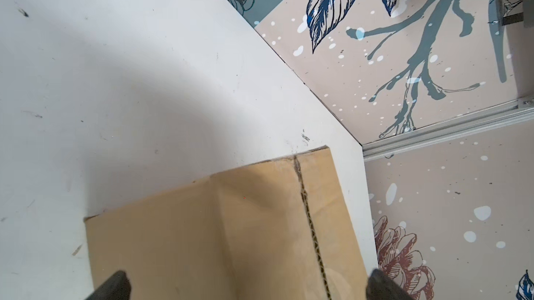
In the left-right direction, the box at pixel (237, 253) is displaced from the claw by 0.1 in to the left.
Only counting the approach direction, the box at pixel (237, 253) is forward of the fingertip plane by 0.4 in.
